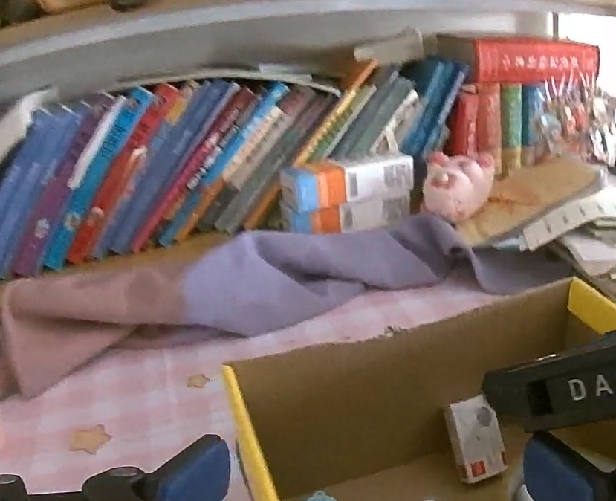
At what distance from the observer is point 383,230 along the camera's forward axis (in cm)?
62.8

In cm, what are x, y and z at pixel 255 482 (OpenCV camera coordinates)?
(-2.6, 10.4, 23.7)

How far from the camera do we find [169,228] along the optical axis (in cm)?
65.0

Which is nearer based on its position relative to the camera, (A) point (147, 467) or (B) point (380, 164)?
(A) point (147, 467)

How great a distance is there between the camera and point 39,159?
582 mm

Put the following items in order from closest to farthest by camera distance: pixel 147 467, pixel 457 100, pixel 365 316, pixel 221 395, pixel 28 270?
pixel 147 467 < pixel 221 395 < pixel 365 316 < pixel 28 270 < pixel 457 100

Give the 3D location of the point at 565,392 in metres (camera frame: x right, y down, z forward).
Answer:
(0.068, 0.037, 0.134)

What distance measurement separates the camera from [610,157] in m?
0.67

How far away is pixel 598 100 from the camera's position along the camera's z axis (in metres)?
0.68

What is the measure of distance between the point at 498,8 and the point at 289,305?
44.5cm

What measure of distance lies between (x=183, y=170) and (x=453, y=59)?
39.3 cm

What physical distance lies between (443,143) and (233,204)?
0.27 meters

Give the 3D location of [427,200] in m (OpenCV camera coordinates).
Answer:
(0.133, -0.057, 0.613)

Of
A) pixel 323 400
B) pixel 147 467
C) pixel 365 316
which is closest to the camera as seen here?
pixel 323 400

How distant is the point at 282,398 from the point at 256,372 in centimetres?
2.4

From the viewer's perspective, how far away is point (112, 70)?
0.73m

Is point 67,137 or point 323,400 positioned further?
point 67,137

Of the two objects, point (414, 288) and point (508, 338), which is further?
point (414, 288)

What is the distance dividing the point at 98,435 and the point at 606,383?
0.40 metres

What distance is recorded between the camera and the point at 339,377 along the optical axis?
31.4 centimetres

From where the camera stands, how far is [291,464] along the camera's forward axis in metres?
0.33

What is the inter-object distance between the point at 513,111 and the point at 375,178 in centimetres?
25.1

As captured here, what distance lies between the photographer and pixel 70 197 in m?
0.60
